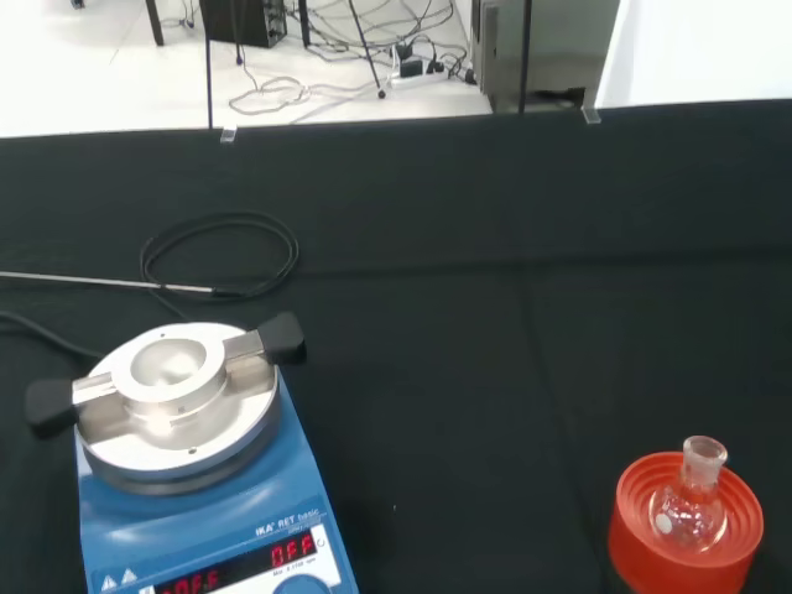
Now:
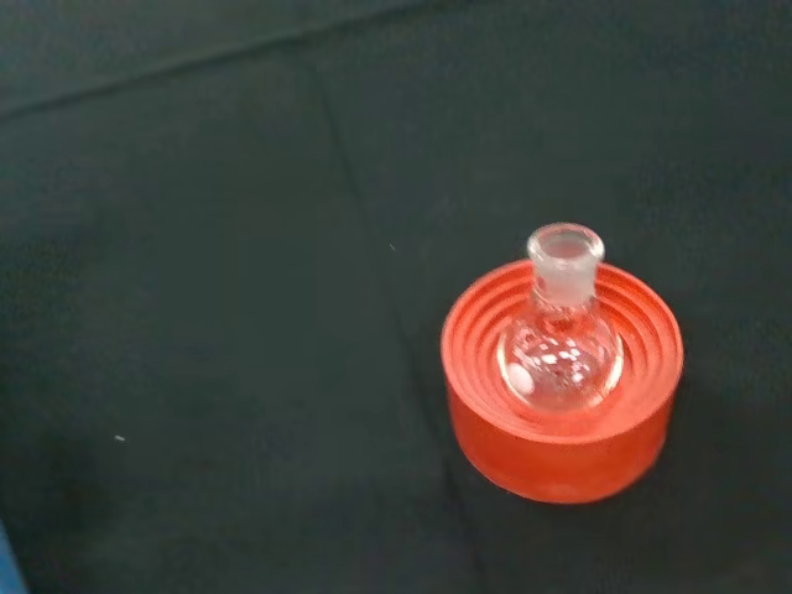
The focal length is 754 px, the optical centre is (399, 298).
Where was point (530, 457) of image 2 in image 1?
[664, 571]
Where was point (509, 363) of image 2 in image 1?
[656, 512]
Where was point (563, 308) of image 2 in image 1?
[697, 486]
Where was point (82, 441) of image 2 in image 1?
[369, 503]
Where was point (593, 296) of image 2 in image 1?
[716, 483]
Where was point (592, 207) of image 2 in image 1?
[709, 426]
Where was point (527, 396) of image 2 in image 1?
[665, 535]
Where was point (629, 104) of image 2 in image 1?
[741, 360]
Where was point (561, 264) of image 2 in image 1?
[701, 459]
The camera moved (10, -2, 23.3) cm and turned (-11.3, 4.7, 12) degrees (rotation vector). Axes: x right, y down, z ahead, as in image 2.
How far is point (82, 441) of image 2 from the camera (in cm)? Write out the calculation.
Match in image 1: (369, 503)
Lens distortion: small
With the camera's turn undone = (369, 503) rotated by (11.3, -4.7, -12) degrees = (336, 359)
Shift in x = 336 - 82 = 254 px
Pixels from centre = 336 - 399 = -63 px
Depth = (focal length * move right - pixels from centre * move ahead) / shift = (754 * 10 - (-63) * 23.3) / 254 = (7540 - (-1467.9)) / 254 = 9007.9 / 254 = 35.5 cm
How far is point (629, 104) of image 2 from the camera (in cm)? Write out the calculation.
Match in image 1: (741, 360)
Lens distortion: small
With the camera's turn undone = (741, 360) rotated by (11.3, -4.7, -12) degrees = (663, 147)
Shift in y = 147 - 104 = 43 px
Pixels from centre = 147 - 298 = -151 px
Depth = (focal length * move down - pixels from centre * move ahead) / shift = (754 * (-2) - (-151) * 23.3) / 43 = (-1508 - (-3518.3)) / 43 = 2010.3 / 43 = 46.8 cm
